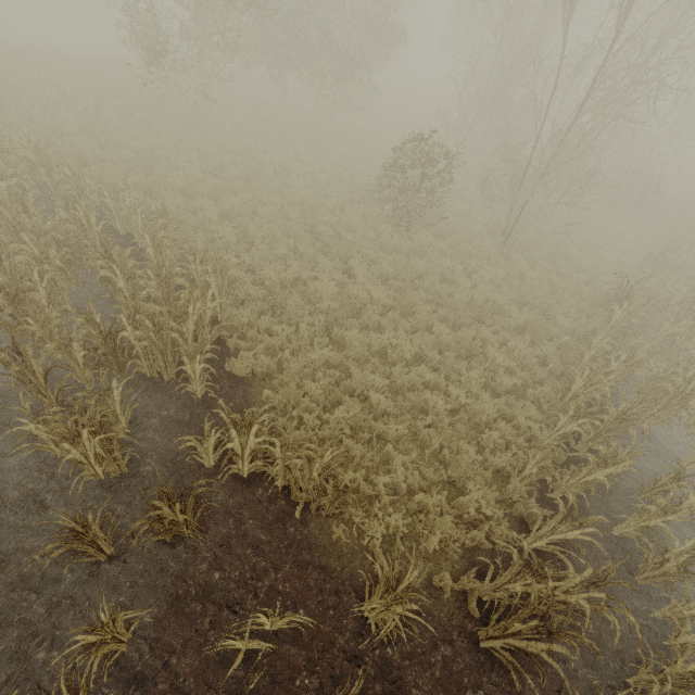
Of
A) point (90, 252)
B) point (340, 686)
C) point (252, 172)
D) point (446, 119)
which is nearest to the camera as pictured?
point (340, 686)

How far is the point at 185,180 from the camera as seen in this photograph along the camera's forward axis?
1228cm

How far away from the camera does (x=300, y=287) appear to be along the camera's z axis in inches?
370

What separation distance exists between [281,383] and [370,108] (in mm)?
25875

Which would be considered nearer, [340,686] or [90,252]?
[340,686]

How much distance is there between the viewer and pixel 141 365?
6285mm

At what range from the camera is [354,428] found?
6816mm

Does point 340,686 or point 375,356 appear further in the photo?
point 375,356

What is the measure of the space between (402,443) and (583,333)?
7.94m

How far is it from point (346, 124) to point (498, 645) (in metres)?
24.1

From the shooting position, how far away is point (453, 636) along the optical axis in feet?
15.8

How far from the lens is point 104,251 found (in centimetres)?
757

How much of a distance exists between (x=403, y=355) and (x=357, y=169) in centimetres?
1197

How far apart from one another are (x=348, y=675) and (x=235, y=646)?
1.48m

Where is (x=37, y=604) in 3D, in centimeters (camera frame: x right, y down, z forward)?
(-375, 311, 420)

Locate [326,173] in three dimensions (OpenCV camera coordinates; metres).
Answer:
(-0.93, -7.67, 15.30)

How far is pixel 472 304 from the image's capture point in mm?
10242

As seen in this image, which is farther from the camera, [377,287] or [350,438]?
[377,287]

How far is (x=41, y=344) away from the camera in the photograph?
621cm

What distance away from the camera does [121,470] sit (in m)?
5.36

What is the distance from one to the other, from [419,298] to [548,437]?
4704 mm

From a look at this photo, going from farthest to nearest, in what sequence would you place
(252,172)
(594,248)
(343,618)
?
1. (594,248)
2. (252,172)
3. (343,618)
